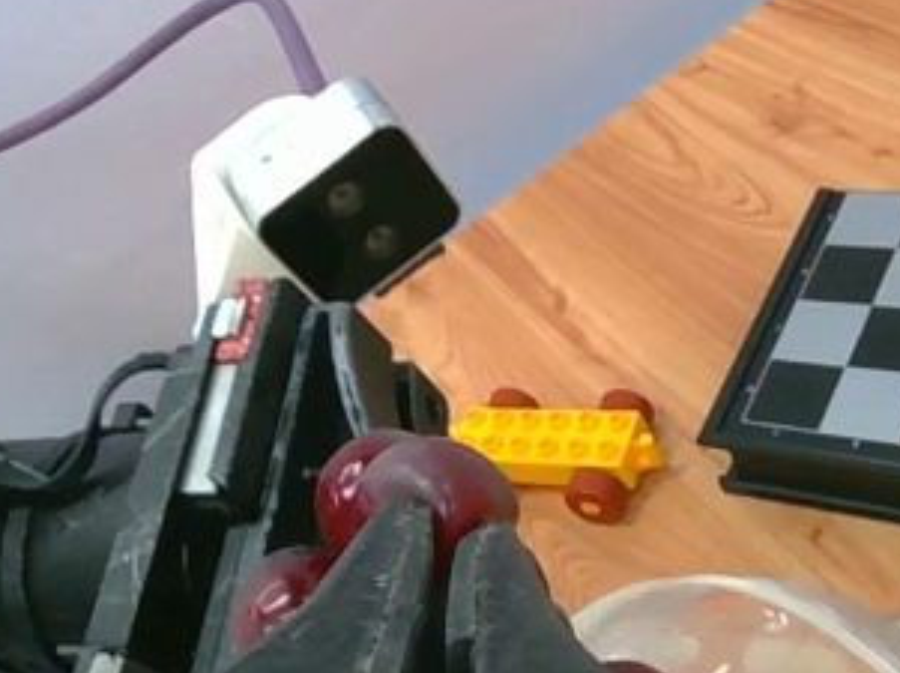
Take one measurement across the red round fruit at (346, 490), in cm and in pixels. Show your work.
Actual span ≈ 1.5 cm
Opposite edges: (321, 534), (382, 428)
Span in the image = sqrt((382 - 321)^2 + (534 - 428)^2) = 122 px
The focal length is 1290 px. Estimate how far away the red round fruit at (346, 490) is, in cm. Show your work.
Distance from the camera = focal length * actual span / span in the image = 1290 * 1.5 / 122 = 15.9 cm
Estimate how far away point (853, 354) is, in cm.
55.4
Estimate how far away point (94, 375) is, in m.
0.789
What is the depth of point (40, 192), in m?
0.722
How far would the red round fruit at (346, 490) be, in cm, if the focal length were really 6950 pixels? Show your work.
Distance from the camera = focal length * actual span / span in the image = 6950 * 1.5 / 122 = 85.5 cm
